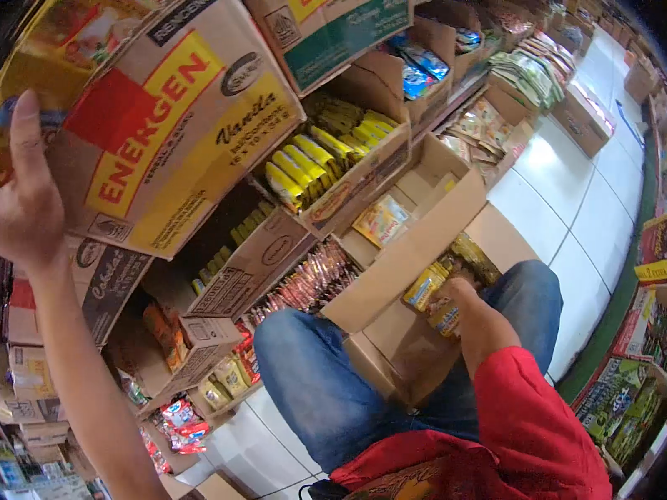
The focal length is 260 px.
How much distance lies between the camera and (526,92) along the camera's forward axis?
0.509 metres

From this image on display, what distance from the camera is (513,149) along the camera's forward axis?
1.928 feet

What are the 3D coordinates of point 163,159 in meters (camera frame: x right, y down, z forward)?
(-0.127, -0.070, 0.155)

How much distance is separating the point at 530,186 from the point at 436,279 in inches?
20.63

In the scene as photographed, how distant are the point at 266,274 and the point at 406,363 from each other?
43.5 cm

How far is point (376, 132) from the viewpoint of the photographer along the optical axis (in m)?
0.503

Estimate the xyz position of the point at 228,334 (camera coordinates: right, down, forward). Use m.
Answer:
(-0.240, 0.193, 0.535)

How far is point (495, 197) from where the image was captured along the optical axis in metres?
0.678

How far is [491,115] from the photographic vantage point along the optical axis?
2.237ft

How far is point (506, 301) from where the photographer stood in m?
0.379

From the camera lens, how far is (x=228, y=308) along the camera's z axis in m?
0.558

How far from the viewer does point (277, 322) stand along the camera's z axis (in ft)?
1.591

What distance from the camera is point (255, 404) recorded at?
0.722 m

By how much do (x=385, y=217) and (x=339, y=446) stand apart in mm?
577

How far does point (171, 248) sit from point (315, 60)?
253 millimetres

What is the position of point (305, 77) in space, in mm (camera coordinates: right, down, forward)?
(-27, -182, 226)
